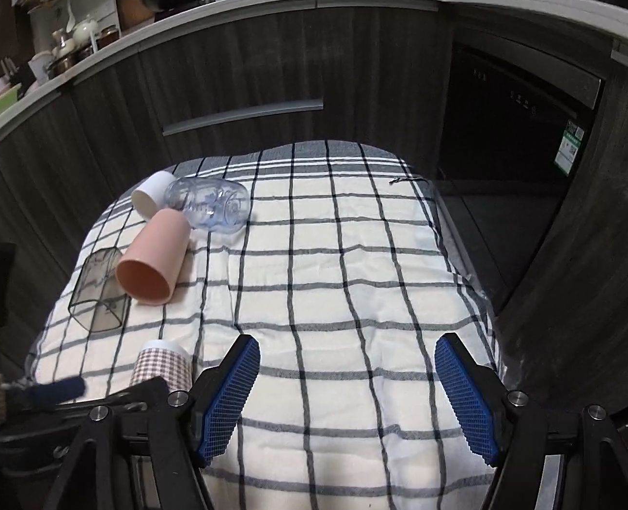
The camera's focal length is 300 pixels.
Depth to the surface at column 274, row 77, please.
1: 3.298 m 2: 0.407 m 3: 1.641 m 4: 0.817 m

4

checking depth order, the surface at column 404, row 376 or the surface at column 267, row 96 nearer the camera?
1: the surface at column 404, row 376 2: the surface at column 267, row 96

1

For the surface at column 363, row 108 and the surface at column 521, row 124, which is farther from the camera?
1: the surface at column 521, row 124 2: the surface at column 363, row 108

2

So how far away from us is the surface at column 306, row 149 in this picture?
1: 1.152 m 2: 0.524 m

2

